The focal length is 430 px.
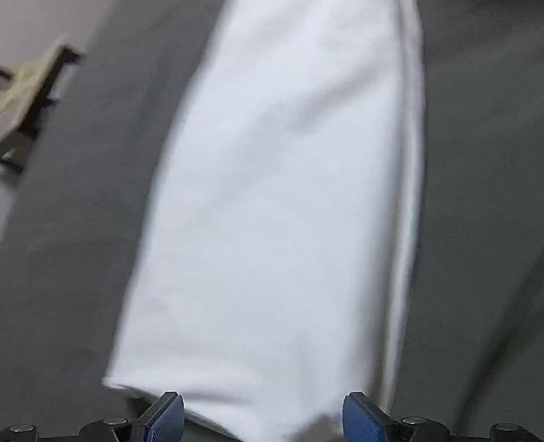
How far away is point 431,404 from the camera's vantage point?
19.3 centimetres

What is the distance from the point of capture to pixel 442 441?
8.2 cm

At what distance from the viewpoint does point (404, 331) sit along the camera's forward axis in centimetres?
22.1

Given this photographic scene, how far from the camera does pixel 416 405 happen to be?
19.7cm

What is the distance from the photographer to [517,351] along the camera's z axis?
182mm

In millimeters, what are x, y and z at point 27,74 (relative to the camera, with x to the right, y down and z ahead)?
(-968, -642, 1473)

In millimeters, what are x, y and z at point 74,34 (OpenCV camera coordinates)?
(-902, -919, 1740)

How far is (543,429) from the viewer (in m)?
0.157

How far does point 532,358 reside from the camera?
17.7cm

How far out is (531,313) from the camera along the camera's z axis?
18.6 cm

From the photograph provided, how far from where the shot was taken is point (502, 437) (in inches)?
3.13
